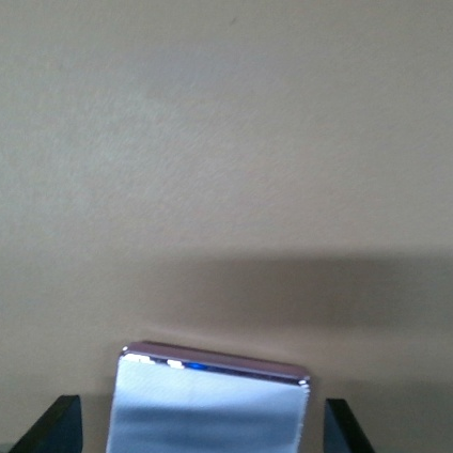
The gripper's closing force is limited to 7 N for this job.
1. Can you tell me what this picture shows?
A shiny, silvery object with straight edges sits between two dark gripper fingers at the bottom of the view, against a plain beige-grey surface with soft shadows.
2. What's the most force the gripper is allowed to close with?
7 N
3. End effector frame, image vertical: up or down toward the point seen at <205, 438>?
Down
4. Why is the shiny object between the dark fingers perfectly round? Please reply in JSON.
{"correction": "The shiny object isn't round; the part in view has straight sides and slightly rounded corners."}
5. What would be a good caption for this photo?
A glossy silver object between a gripper's dark fingers.
